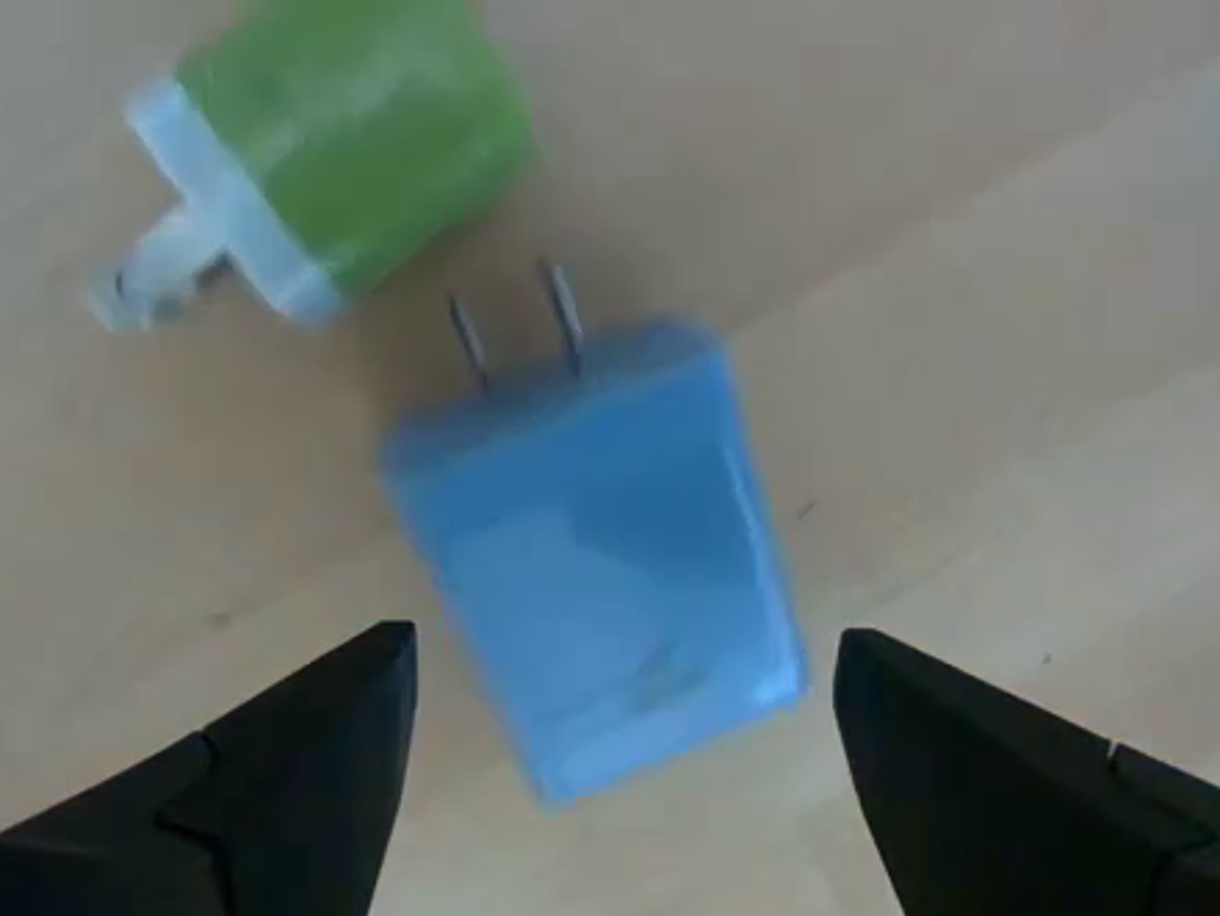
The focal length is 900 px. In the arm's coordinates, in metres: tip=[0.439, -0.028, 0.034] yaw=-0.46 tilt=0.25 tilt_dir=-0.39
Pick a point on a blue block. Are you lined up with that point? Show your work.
Blue block: at (576, 493)
Where the gripper would land: (600, 631)
Error right in the image ≈ -0.003 m
Error up in the image ≈ 0.020 m
Image right, in the arm's axes = (cos(yaw), sin(yaw)) = (cos(-0.46), sin(-0.46)) = (0.896, -0.444)
Image up, in the arm's axes = (-sin(yaw), cos(yaw)) = (0.444, 0.896)
Move = error right * image right + error up * image up = -0.003 * (0.896, -0.444) + 0.020 * (0.444, 0.896) = (0.006, 0.019) m
Goal = tip + move = (0.439, -0.028) + (0.006, 0.019) = (0.445, -0.009) m
Length of the move = sqrt(0.006^2 + 0.019^2) = 0.01992 m
Lined up (within 0.02 m)? 0.01992 < 0.02, so yes
